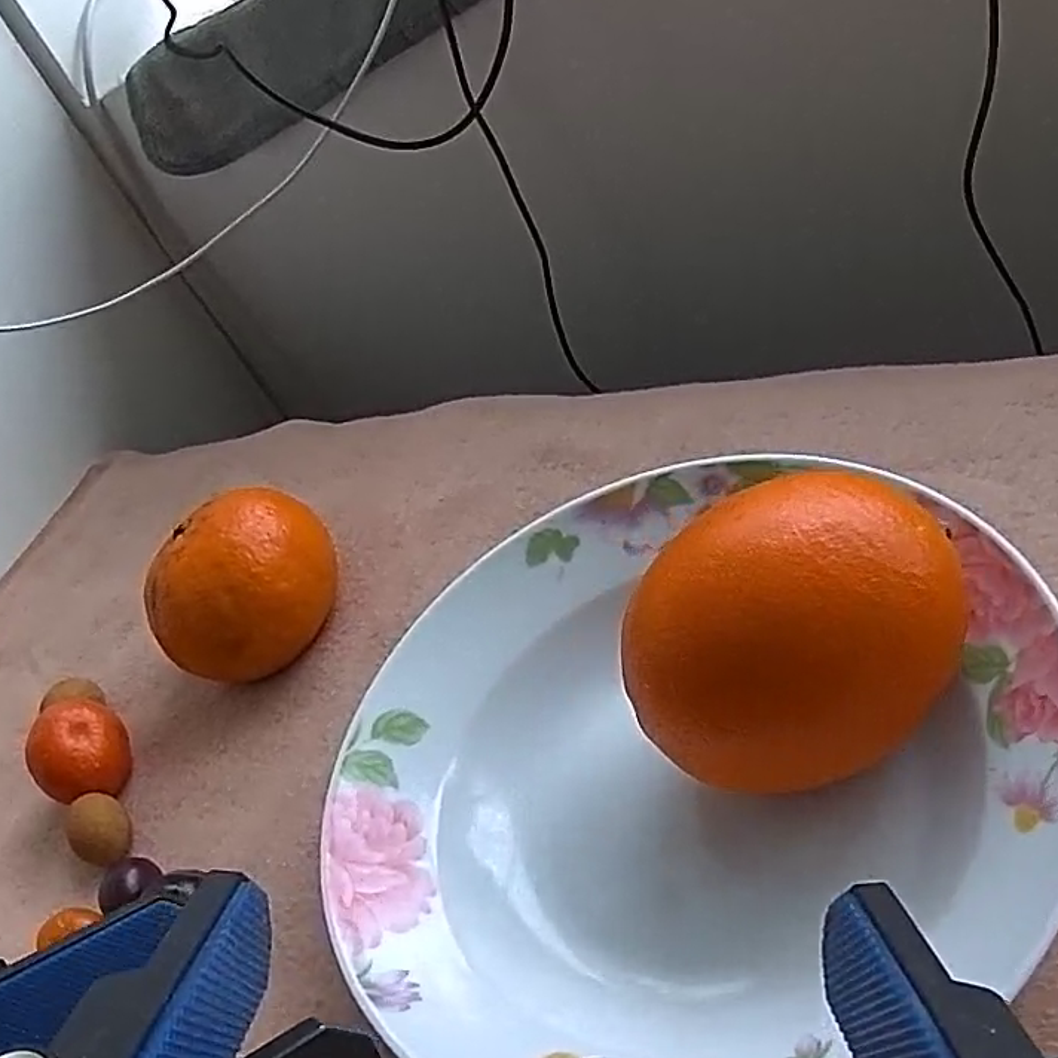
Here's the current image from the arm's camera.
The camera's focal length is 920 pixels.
For my lab report, what is the width of the large orange seen at [794, 630]? Reply in plain English.
Answer:
The large orange seen at [794, 630] is roughly 7.5 centimeters across.
How far does the camera sit from the white floral plate? Reply in plain English.
Answer:
The white floral plate sits 20.3 centimeters from the camera.
i need the depth for the large orange seen at [794, 630]
Reply in plain English.
Answer:
In camera coordinates, the large orange seen at [794, 630] has a depth of 17.4 centimeters.
